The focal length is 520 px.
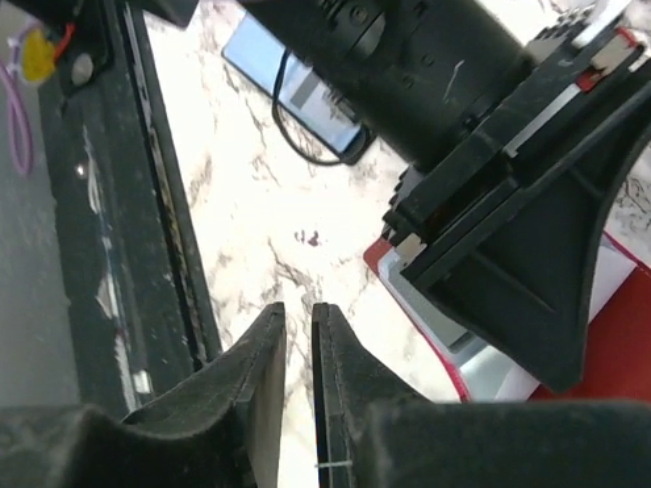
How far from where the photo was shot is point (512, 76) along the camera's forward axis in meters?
0.162

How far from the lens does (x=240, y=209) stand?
14.48 inches

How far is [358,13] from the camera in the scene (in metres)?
0.158

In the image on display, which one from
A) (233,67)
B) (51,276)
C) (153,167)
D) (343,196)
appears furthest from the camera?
(51,276)

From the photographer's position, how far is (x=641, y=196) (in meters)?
0.242

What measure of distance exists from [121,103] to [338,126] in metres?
0.239

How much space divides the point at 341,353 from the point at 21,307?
48.1cm

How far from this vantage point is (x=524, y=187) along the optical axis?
0.156m

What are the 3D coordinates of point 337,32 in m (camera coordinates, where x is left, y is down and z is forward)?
(-0.004, -0.066, 0.162)

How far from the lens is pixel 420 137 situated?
0.564 feet

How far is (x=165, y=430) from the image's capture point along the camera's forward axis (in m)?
0.064

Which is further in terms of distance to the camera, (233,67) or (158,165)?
(158,165)

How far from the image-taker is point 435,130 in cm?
16.8

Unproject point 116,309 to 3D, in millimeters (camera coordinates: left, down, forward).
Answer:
(169, 53, 413)

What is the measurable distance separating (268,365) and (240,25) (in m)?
0.347

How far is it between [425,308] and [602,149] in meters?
0.139

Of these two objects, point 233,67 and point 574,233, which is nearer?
point 574,233

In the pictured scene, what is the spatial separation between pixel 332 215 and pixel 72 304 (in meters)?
0.261

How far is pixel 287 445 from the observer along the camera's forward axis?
0.315 metres

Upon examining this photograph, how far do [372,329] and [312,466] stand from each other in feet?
0.296

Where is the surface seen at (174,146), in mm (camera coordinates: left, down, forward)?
(122, -79, 416)

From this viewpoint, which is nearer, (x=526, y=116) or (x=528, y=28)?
(x=526, y=116)

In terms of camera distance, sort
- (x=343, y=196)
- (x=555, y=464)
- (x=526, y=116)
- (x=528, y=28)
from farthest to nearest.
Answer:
(x=343, y=196) → (x=528, y=28) → (x=526, y=116) → (x=555, y=464)
